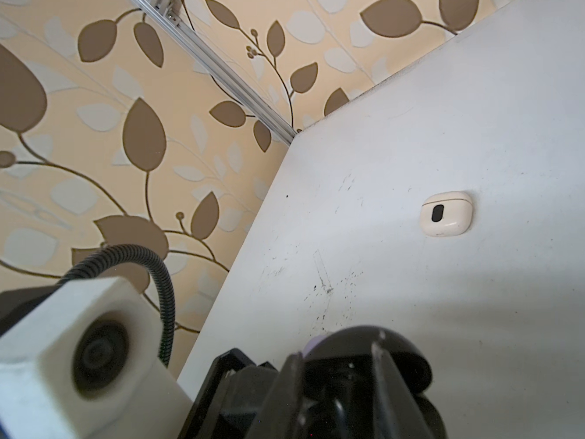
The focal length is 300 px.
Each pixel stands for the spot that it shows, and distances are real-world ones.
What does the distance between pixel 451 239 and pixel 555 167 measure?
4.25 inches

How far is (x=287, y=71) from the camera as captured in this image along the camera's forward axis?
72.3 centimetres

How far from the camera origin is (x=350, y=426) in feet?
0.316

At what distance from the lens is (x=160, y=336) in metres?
0.115

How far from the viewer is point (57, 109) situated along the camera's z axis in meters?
0.610

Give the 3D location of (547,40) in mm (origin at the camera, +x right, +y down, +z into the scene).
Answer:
(308, -203, 303)

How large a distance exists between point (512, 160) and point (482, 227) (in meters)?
0.075

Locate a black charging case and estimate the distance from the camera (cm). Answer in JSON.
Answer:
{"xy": [365, 356], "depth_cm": 9.6}

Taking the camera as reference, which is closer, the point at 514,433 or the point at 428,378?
the point at 428,378

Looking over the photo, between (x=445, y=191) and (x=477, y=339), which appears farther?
(x=445, y=191)

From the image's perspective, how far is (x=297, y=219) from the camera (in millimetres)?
557

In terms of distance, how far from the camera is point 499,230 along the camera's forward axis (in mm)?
243

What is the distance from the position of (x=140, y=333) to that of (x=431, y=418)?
98mm

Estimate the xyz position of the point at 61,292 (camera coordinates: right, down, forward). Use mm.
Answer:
(-68, 20, 102)

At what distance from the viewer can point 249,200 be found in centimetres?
81.1

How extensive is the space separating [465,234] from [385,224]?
109 mm

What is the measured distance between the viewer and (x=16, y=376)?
8.1 cm

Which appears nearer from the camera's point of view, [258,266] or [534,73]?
[534,73]
